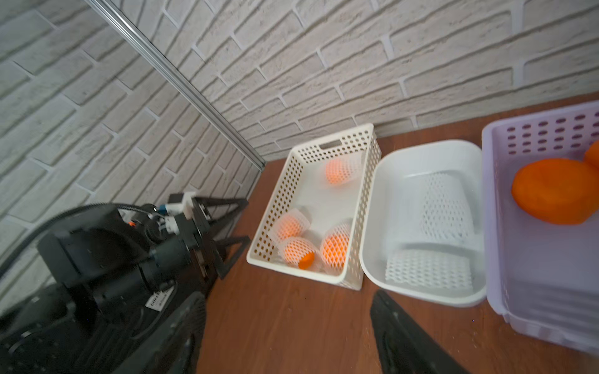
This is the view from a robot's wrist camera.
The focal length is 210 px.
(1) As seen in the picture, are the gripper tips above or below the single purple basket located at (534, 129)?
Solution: The gripper tips appear below the single purple basket located at (534, 129) in the picture.
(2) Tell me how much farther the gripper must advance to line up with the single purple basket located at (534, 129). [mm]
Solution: The single purple basket located at (534, 129): 232 mm.
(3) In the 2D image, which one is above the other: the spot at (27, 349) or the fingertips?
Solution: In the 2D image, the fingertips are above the spot at (27, 349).
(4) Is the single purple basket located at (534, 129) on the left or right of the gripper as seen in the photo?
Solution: Easy: right.
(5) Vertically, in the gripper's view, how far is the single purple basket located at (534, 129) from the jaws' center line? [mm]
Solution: Around 21 mm up, I think.
